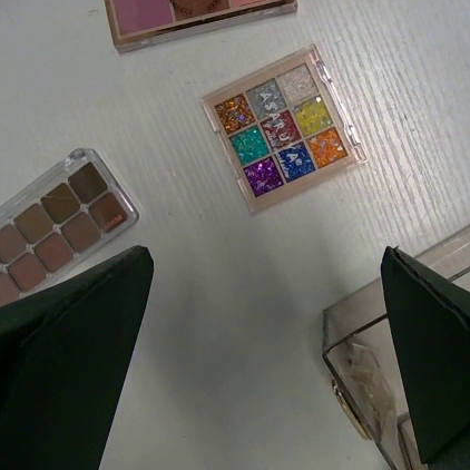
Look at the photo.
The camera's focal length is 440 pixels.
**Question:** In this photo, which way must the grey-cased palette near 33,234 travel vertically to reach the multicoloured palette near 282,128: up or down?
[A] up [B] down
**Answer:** [A] up

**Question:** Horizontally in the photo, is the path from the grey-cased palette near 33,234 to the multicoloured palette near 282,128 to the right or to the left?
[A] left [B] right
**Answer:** [B] right

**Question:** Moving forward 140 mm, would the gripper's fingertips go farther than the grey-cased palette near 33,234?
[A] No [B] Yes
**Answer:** [B] Yes

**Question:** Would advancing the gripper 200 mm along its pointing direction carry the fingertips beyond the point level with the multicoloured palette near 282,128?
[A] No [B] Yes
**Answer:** [B] Yes

